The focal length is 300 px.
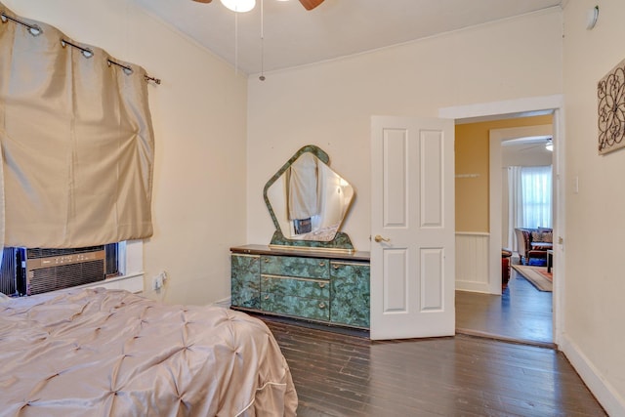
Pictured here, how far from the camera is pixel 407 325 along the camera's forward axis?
2777mm

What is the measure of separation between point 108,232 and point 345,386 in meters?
2.01

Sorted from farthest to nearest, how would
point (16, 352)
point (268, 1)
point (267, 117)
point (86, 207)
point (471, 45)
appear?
1. point (267, 117)
2. point (471, 45)
3. point (268, 1)
4. point (86, 207)
5. point (16, 352)

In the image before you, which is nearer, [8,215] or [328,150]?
[8,215]

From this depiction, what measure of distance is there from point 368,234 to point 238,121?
2080mm

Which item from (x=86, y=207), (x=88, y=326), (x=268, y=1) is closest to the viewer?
(x=88, y=326)

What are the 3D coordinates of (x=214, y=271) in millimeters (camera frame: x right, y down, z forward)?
(-1086, 702, 3295)

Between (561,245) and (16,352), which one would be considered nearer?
(16,352)

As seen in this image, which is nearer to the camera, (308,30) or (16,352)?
(16,352)

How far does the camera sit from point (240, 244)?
12.1 feet

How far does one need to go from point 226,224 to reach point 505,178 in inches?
293

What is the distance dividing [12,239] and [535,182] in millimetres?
9426

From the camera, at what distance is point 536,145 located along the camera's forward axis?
7.12 meters

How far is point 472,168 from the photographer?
4418mm

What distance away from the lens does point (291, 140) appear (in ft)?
11.8

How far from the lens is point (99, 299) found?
1635 mm

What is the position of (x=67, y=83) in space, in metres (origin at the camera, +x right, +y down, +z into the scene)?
(-1.58, -0.81, 1.93)

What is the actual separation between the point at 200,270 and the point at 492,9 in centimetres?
362

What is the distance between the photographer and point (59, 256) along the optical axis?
1961 mm

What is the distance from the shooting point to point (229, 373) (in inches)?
45.3

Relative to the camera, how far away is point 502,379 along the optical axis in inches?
82.8

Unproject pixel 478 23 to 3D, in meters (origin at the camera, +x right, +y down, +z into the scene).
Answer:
(1.53, -1.71, 2.76)

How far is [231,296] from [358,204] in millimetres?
1809
